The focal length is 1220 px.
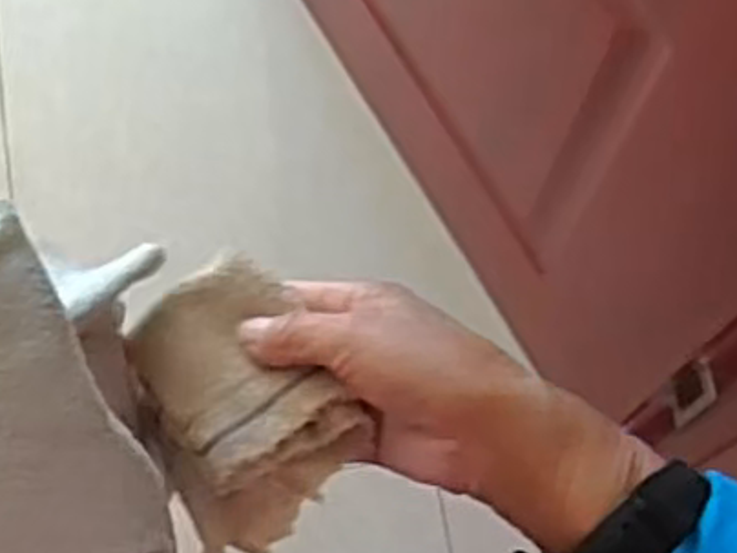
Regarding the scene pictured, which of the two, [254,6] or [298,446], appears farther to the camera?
[254,6]

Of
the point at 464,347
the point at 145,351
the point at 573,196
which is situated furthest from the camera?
the point at 573,196

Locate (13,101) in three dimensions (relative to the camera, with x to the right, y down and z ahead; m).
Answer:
(-0.436, -0.216, 1.511)

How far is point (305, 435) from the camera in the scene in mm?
474

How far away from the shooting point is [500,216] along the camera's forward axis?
1272 mm

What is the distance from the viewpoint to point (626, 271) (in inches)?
42.79

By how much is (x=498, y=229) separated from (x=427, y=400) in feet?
2.890

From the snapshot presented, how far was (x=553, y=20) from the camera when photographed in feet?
3.105

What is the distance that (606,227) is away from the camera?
1069 millimetres

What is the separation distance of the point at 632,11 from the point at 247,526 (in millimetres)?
486

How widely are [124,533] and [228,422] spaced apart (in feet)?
0.273

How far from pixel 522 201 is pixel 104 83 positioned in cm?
60.8

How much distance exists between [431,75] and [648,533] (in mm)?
903

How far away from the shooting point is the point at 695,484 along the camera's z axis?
41.2 centimetres

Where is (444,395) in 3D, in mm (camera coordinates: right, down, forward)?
(27, 42, 436)

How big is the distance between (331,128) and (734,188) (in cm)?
73.5

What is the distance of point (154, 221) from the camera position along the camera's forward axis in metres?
1.478

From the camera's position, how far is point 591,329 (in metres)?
1.201

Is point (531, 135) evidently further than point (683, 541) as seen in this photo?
Yes

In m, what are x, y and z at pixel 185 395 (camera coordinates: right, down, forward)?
(-0.072, 0.047, 0.484)

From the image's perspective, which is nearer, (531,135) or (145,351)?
(145,351)

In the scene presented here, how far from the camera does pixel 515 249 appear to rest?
1284mm

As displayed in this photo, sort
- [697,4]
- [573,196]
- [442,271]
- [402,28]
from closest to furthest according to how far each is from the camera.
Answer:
1. [697,4]
2. [573,196]
3. [402,28]
4. [442,271]
